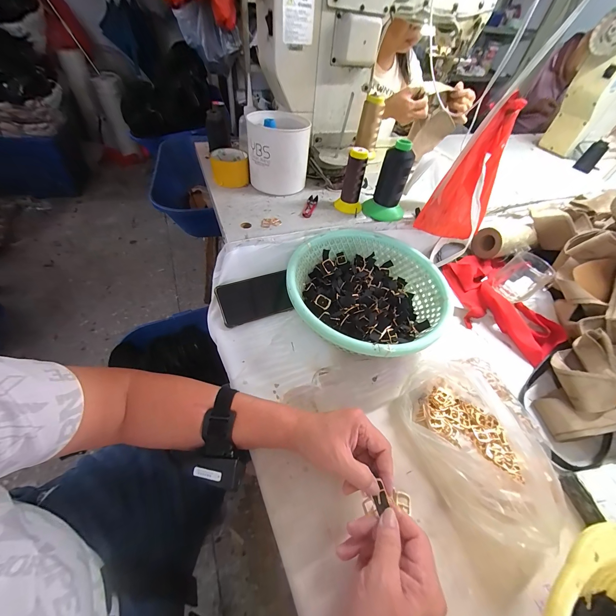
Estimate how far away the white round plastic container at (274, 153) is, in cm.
59.6
